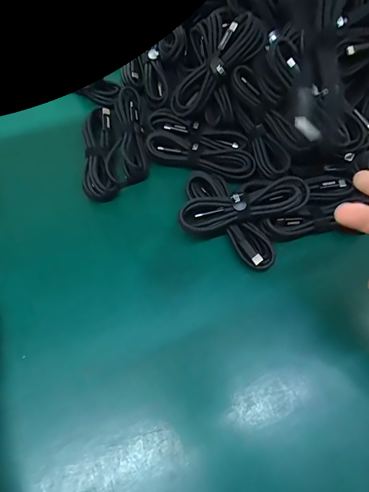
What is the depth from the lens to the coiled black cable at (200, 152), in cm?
35.4
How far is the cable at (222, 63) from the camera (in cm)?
33.9
